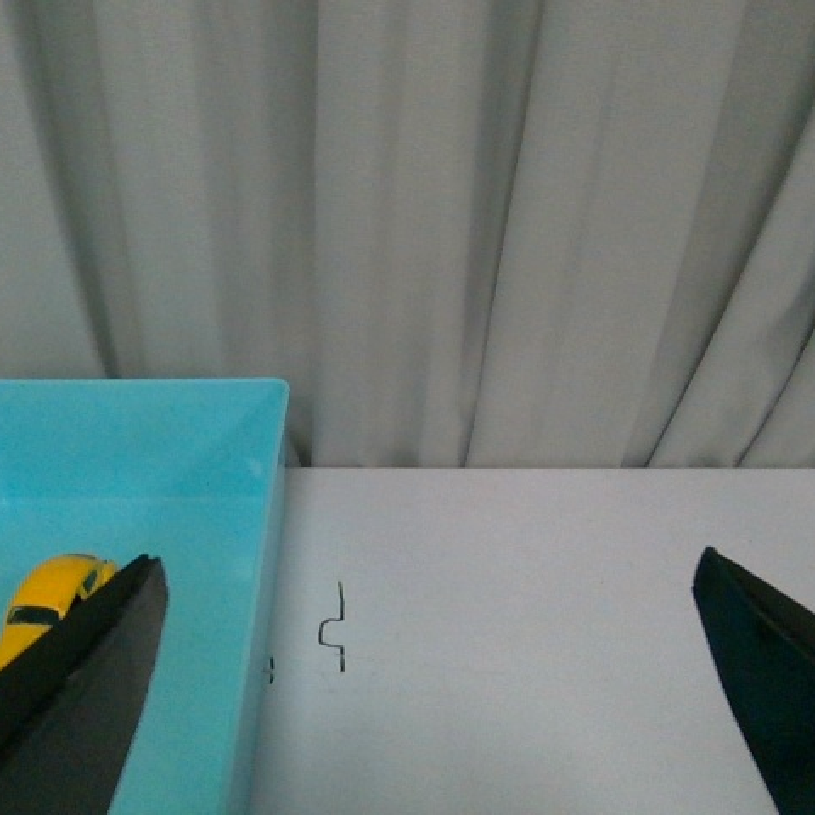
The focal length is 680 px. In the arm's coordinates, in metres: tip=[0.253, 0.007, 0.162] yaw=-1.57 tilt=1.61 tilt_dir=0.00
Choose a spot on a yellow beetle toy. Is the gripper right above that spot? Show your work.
Yellow beetle toy: pixel (41, 608)
Where the gripper would land: below the image
Gap right in the image ≈ -0.177 m
Gap up in the image ≈ 0.201 m
Image right, in the arm's axes = (cos(yaw), sin(yaw)) = (cos(-1.57), sin(-1.57)) = (0.001, -1.000)
Image up, in the arm's axes = (-sin(yaw), cos(yaw)) = (1.000, 0.001)
Move = gap right × image right + gap up × image up = -0.177 × (0.001, -1.000) + 0.201 × (1.000, 0.001) = (0.201, 0.177) m
New position = tip + move = (0.253, 0.007) + (0.201, 0.177) = (0.454, 0.184) m
Length of the move = √(0.201² + 0.177²) = 0.268 m
Lined up (within 0.02 m)? 0.268 ≥ 0.02, so no
